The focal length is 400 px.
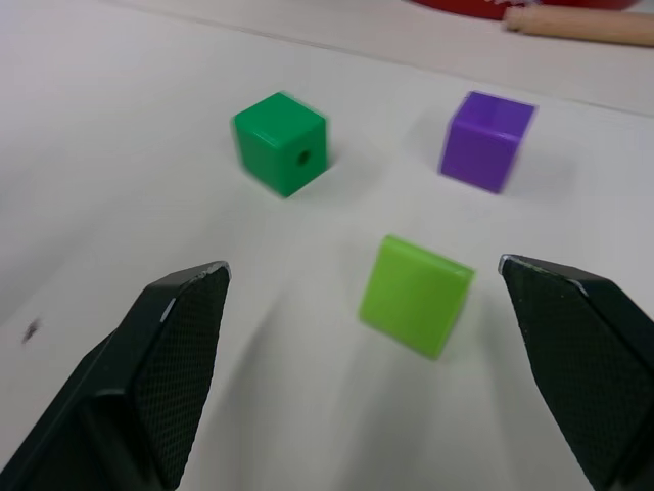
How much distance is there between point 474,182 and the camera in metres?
0.178

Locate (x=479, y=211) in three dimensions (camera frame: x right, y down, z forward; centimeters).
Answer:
(6.5, -1.3, 17.0)

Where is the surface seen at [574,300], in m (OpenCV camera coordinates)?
(0.045, 0.011, 0.072)

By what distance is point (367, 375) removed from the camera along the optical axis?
12.4cm

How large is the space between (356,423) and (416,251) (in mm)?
53

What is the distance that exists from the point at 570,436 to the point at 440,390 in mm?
47

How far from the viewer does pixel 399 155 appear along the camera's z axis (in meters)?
0.196

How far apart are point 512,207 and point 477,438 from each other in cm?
10.1

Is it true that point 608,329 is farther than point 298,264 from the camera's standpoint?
No

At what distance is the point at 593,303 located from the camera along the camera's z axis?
69mm

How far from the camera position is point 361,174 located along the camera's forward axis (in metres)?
0.187

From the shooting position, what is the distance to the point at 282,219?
170 mm

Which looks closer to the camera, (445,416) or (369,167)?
(445,416)

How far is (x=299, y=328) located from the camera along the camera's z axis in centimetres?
13.5

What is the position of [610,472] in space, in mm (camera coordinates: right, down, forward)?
(47, 38, 65)

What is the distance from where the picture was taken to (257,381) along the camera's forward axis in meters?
0.123

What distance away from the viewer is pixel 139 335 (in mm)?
64

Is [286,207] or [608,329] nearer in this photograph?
[608,329]

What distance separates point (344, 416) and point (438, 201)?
100 mm

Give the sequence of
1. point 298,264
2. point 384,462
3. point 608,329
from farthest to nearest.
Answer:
point 298,264 > point 384,462 > point 608,329

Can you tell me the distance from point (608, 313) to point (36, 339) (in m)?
0.161

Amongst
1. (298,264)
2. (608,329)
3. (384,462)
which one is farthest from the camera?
(298,264)

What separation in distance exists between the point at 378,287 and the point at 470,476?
56 millimetres
